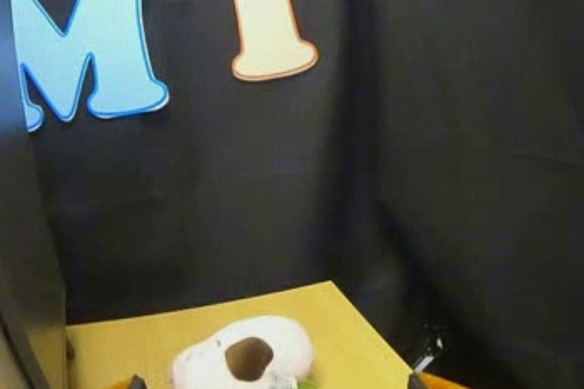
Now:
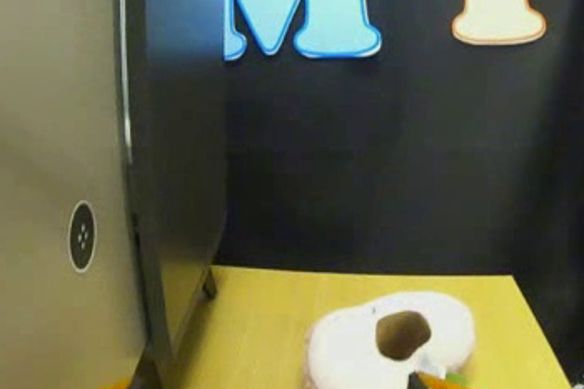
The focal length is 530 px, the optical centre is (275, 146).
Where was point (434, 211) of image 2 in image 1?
[246, 236]
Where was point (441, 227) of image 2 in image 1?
[256, 249]
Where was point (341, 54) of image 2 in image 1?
[133, 111]
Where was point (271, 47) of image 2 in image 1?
[67, 114]
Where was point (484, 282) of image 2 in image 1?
[307, 292]
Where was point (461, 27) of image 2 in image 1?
[240, 67]
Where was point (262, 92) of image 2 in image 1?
[67, 157]
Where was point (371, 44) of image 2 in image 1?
[160, 97]
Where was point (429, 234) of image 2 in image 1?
[247, 257]
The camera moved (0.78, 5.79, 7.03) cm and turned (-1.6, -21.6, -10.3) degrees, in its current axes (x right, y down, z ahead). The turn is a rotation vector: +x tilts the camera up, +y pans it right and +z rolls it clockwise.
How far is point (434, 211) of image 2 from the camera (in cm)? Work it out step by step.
Same point in image 1: (246, 236)
Lens distortion: too large to triangulate
Estimated depth ~ 84.5 cm
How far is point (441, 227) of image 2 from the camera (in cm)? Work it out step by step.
Same point in image 1: (256, 249)
Lens distortion: too large to triangulate
Estimated depth ~ 84.9 cm
